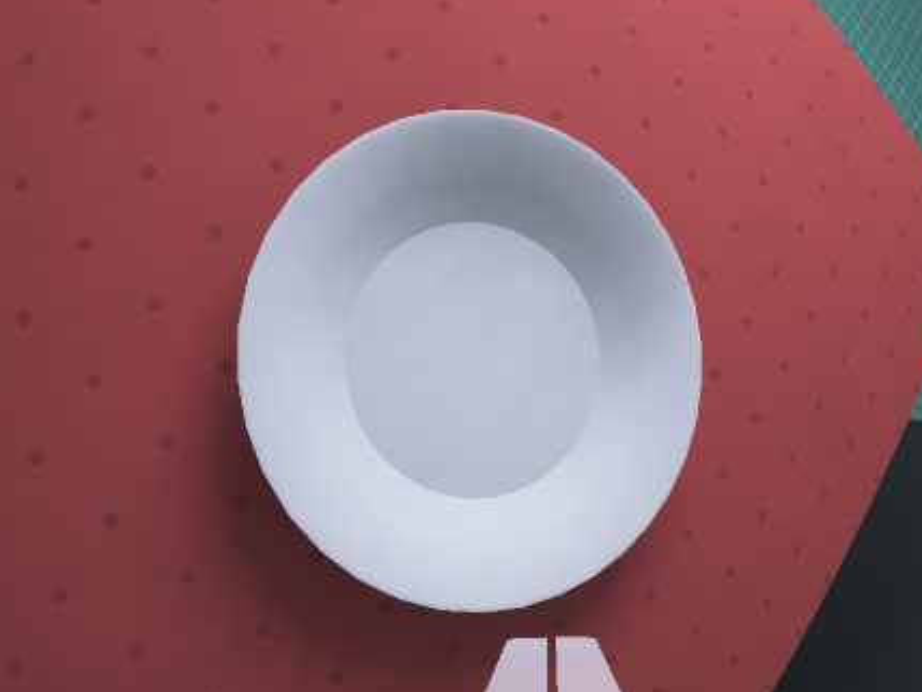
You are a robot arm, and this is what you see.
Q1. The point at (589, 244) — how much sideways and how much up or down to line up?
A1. 2.0 centimeters to the right; 4.4 centimeters up

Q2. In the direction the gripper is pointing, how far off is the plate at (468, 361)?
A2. Approx. 21.1 centimeters

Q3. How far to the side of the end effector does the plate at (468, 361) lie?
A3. 3.3 centimeters to the left

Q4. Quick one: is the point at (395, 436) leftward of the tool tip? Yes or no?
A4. Yes

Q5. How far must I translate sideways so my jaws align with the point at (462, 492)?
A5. 3.5 centimeters to the left

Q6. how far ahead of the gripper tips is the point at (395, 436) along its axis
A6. Approx. 18.8 centimeters

